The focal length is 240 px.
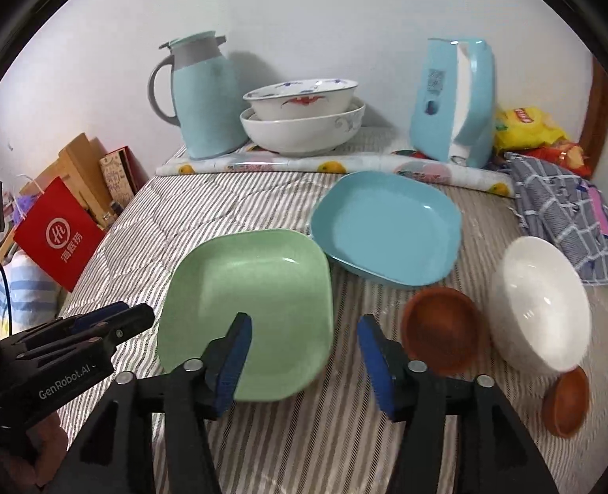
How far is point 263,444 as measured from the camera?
132 mm

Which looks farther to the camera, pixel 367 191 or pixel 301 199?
pixel 301 199

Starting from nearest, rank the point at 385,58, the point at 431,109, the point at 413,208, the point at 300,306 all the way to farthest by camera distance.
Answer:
the point at 300,306 < the point at 413,208 < the point at 431,109 < the point at 385,58

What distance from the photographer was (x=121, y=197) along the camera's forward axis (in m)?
0.653

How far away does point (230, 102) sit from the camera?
0.358 metres

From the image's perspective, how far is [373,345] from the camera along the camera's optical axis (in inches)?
3.62

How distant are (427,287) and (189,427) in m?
0.181

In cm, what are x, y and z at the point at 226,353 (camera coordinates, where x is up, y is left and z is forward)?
(-4.0, 2.9, 8.2)

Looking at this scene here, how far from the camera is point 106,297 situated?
0.236m

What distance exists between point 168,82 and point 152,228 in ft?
1.302

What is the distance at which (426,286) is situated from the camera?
6.85 inches

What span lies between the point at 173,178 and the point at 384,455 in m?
0.483

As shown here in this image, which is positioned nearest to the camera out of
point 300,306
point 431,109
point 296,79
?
point 300,306

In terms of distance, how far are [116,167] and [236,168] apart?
56.6 cm

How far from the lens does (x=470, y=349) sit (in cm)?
13.7

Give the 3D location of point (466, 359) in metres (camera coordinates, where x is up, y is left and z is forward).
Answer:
(-0.079, -0.116, 0.131)

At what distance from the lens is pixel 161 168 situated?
1.285 ft

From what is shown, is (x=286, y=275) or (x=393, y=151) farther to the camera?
(x=393, y=151)

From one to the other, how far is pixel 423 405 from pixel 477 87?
0.301 m

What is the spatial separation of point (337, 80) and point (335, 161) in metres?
0.192

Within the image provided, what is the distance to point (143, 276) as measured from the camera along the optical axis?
0.250m

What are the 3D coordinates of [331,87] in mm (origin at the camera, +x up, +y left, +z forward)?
(288, -49, 368)

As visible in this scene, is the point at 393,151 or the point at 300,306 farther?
the point at 393,151
